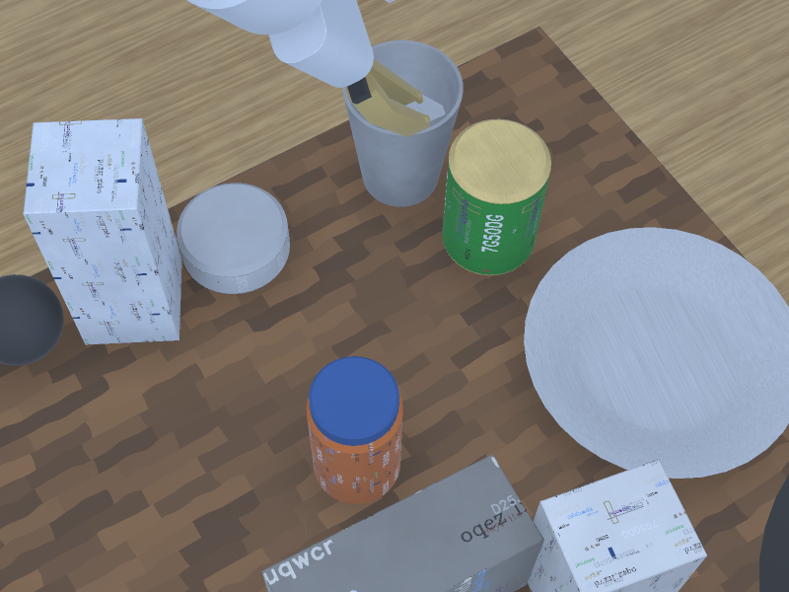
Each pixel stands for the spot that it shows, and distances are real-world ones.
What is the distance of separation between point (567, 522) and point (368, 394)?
14.7 centimetres

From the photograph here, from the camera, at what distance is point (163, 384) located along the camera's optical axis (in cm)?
89.4

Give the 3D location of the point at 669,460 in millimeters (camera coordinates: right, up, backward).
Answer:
(195, -116, -851)

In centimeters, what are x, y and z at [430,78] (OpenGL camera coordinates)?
(2.8, 16.8, -92.8)

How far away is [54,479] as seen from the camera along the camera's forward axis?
85.7 cm

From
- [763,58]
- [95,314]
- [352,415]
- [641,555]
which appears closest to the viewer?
[641,555]

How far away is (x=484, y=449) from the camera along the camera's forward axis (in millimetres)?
871

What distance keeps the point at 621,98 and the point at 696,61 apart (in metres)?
0.143

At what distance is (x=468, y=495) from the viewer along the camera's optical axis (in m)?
0.747

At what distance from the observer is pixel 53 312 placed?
0.869 metres

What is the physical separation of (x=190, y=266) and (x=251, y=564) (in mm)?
232

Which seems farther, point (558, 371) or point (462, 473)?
point (558, 371)

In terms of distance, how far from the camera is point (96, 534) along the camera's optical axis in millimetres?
838

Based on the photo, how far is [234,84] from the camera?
183.4 centimetres

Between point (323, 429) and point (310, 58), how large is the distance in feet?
0.880

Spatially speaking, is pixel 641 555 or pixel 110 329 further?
pixel 110 329

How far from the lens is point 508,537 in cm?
73.4
